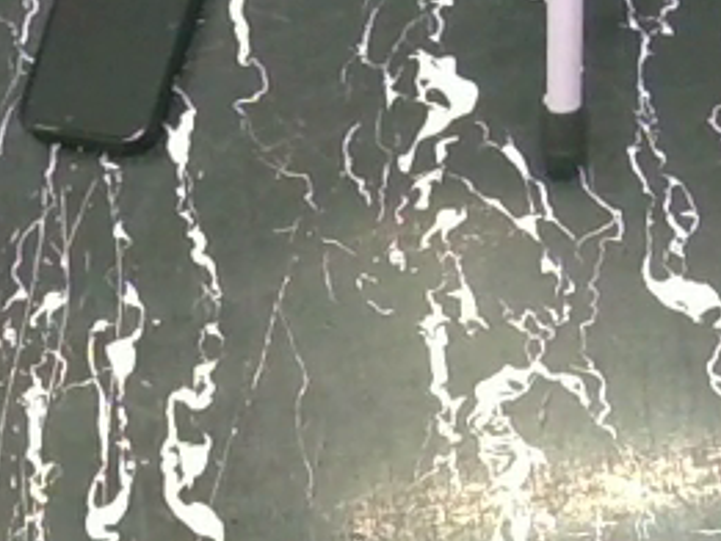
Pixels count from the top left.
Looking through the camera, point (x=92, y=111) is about 20.9 inches away.
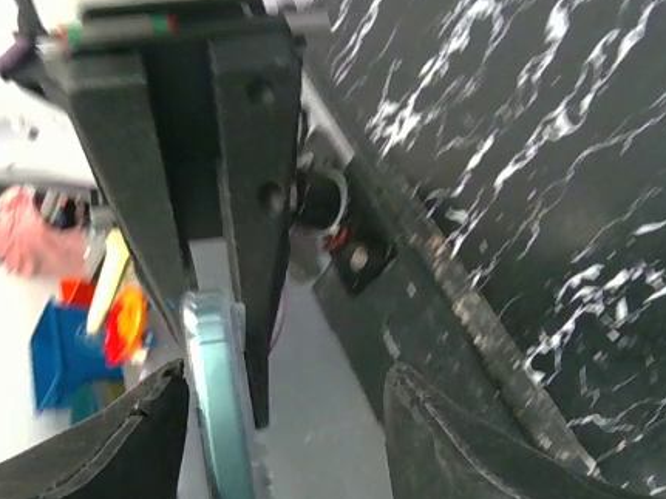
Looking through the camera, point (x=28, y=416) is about 89.4 inches away.
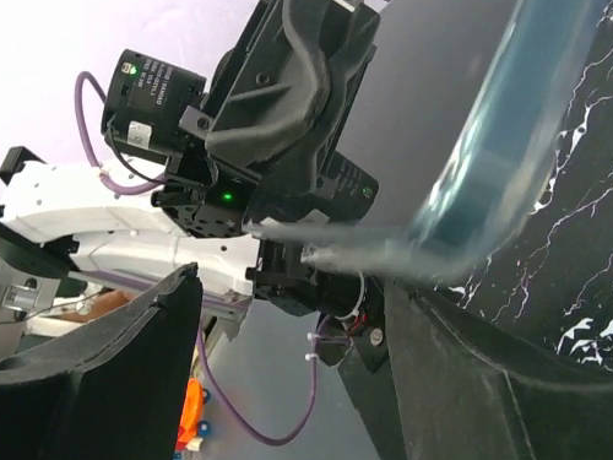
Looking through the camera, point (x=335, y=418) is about 21.9 inches away.
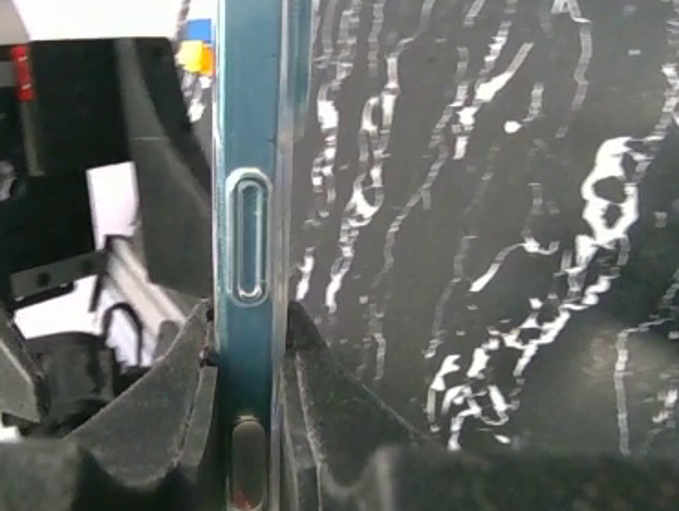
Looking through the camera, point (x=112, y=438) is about 3.1 inches away.
